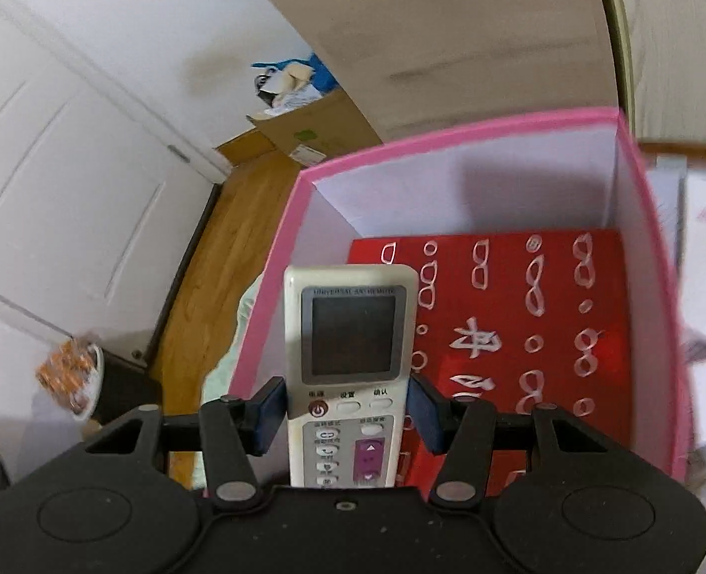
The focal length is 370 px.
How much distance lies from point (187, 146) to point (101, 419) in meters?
1.036

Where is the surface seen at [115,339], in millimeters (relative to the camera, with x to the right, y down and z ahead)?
(-779, 165, 1036)

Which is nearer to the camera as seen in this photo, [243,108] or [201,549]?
[201,549]

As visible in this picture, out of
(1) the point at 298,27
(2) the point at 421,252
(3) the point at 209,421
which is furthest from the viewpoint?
(1) the point at 298,27

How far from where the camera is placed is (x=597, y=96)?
436 mm

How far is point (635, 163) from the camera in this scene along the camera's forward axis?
128 millimetres

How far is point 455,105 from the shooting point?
56.6 centimetres

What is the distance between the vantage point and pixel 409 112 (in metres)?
0.613

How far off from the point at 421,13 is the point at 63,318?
119.1 cm

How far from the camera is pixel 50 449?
76.6cm

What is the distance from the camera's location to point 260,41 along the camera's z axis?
88.9cm

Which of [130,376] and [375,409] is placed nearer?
[375,409]

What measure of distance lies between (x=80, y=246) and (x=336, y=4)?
40.20 inches

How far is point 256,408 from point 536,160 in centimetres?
19.3

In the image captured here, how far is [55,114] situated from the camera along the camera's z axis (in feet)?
2.712

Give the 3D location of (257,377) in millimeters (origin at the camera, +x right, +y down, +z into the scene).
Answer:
(-55, 52, 206)

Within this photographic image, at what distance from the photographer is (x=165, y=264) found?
1.216 meters

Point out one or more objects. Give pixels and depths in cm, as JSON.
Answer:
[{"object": "pink box", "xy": [649, 264], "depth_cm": 12.5}, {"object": "cream remote control", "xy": [350, 354], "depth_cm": 12.5}]
